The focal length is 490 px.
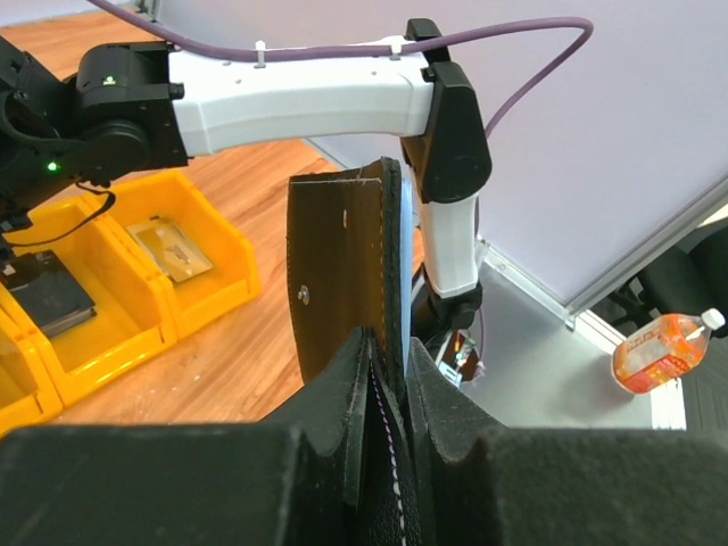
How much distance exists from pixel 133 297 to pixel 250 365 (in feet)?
0.487

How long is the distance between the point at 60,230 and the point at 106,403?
0.619ft

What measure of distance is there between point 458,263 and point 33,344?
16.33 inches

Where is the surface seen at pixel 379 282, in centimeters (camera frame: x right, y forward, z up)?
(0.4, 13.0, -0.3)

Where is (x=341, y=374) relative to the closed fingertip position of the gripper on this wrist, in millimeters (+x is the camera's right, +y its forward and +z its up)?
(-13, -43, -2)

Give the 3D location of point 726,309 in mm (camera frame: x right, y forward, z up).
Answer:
(1603, 2062, -163)

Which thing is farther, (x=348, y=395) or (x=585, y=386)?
(x=585, y=386)

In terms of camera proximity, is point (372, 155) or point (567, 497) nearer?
point (567, 497)

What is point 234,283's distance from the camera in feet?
1.929

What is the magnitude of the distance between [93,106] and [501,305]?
28.33 inches

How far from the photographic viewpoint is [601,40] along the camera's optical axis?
2.267ft

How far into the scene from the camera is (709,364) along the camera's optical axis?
280.3cm

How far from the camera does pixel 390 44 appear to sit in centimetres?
36.1

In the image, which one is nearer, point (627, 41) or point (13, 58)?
point (13, 58)

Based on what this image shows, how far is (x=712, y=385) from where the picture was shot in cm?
268.6

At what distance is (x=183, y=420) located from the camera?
0.514 meters

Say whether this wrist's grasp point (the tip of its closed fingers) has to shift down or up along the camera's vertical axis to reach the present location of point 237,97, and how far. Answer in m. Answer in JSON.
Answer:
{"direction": "up", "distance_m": 0.135}

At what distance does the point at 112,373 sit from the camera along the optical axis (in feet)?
1.579

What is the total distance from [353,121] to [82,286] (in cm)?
37.6

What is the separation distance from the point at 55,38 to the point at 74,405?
0.606 meters

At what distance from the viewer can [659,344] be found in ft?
2.664

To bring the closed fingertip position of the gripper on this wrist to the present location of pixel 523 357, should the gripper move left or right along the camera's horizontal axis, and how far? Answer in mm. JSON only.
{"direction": "right", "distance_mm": 263}

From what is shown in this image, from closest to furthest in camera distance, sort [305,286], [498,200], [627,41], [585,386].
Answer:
1. [305,286]
2. [627,41]
3. [585,386]
4. [498,200]

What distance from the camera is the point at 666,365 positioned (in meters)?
0.807

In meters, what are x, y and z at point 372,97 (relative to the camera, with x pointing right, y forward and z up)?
(0.007, 0.352, 0.125)

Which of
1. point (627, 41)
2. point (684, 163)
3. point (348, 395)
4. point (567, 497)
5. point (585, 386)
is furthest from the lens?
point (585, 386)

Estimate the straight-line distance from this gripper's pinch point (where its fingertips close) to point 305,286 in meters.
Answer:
0.055
